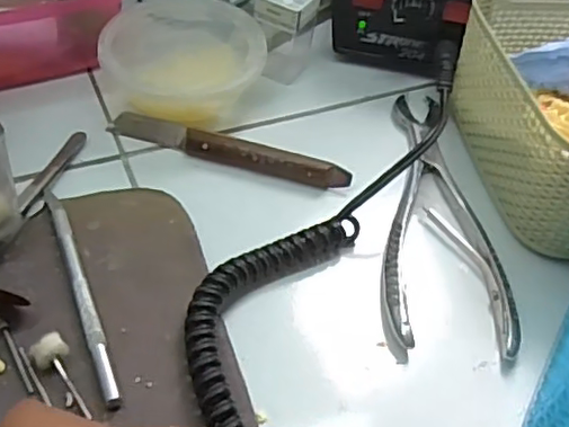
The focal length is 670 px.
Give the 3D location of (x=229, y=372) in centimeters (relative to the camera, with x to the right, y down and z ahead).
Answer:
(-2.6, 7.2, 31.0)

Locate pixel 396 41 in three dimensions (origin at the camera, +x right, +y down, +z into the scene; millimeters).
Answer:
(77, -120, 461)

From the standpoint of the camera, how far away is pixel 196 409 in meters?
0.299

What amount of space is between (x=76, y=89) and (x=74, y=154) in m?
0.064

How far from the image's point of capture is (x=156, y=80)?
0.407 metres

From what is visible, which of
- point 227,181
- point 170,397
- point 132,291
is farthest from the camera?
point 227,181

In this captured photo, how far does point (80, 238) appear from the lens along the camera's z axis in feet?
1.159

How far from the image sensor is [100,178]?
1.265 ft

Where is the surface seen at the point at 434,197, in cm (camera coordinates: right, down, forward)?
(8.9, -1.0, 40.8)

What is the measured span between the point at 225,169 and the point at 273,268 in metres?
0.083

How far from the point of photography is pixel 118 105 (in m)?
0.415

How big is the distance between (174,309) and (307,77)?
210mm

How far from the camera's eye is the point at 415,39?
455 mm

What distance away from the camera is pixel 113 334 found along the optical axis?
31.6cm

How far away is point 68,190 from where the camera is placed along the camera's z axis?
374mm

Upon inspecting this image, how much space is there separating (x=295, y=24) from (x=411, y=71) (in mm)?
100

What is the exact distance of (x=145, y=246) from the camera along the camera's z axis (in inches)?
13.93

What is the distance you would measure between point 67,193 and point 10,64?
0.338 feet

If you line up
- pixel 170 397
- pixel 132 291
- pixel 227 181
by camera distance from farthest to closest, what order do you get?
pixel 227 181, pixel 132 291, pixel 170 397

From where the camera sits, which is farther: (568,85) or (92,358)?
(568,85)

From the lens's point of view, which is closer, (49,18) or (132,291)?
(132,291)

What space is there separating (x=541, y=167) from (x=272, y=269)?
145 millimetres

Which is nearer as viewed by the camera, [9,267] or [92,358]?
[92,358]
